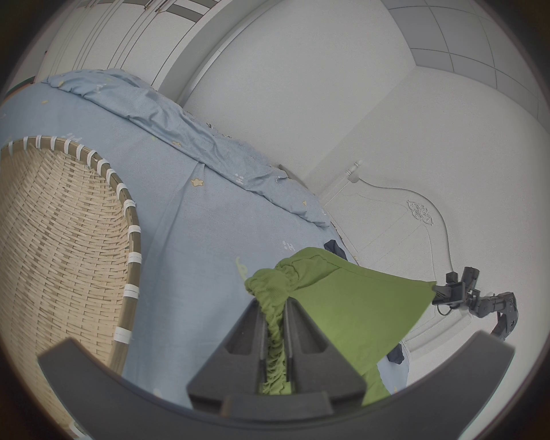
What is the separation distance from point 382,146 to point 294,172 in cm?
99.7

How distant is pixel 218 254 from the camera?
0.239 meters

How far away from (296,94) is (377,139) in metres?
0.894

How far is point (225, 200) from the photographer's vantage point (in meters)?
0.370

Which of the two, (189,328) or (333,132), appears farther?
(333,132)

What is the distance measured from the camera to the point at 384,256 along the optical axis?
819 millimetres

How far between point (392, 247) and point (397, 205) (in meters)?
0.297

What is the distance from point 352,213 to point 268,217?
2.956 ft

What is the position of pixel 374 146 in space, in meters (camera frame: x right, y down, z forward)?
(0.949, -0.709, 1.166)

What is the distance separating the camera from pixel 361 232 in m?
0.998

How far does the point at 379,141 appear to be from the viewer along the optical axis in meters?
1.139

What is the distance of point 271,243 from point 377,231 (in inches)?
35.33

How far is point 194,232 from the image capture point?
23.3 centimetres

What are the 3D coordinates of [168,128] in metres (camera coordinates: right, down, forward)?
(-0.328, -0.282, 0.351)

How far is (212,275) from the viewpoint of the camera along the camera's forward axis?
203 mm

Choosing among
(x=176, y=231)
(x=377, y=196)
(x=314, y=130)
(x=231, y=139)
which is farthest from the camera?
(x=314, y=130)

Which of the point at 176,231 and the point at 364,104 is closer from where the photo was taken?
the point at 176,231

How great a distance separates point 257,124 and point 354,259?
1.421m

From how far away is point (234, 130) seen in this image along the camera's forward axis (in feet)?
4.115

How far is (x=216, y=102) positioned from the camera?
1.044 m

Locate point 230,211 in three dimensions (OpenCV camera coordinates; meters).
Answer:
(-0.107, -0.022, 0.353)

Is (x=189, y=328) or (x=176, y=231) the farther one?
(x=176, y=231)

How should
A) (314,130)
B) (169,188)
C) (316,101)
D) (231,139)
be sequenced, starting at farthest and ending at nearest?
(314,130)
(316,101)
(231,139)
(169,188)
